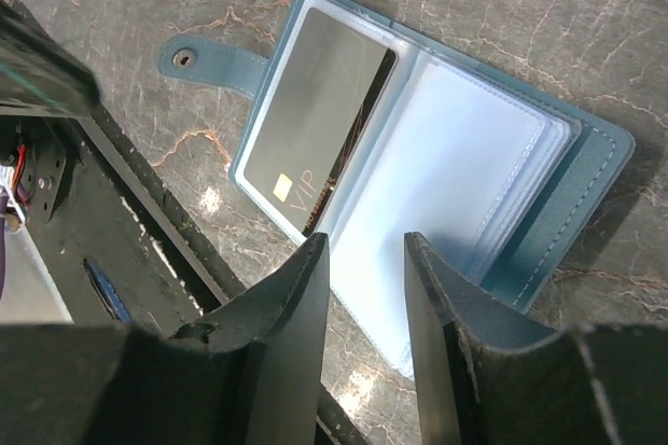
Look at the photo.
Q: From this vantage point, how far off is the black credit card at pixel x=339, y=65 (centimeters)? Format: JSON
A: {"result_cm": 18.8}
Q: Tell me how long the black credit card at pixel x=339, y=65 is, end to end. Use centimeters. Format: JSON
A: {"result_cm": 8.4}
